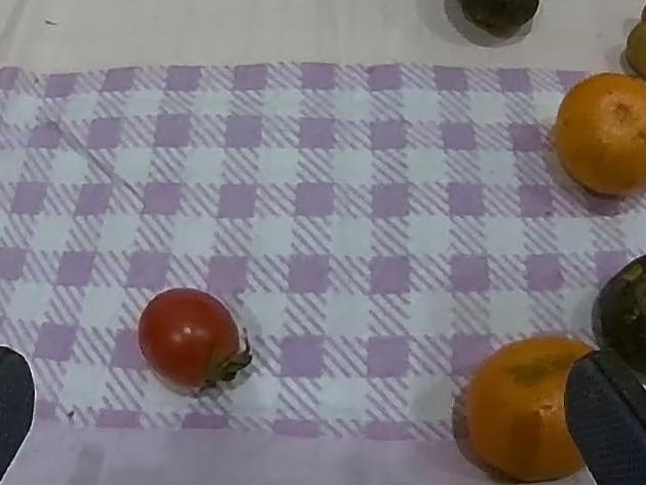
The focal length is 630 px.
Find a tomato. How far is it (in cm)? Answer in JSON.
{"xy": [189, 340], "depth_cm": 16.2}
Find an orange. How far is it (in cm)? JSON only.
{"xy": [611, 136], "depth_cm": 18.5}
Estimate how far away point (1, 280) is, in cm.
19.5
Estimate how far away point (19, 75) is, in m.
0.242
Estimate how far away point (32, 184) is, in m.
0.215
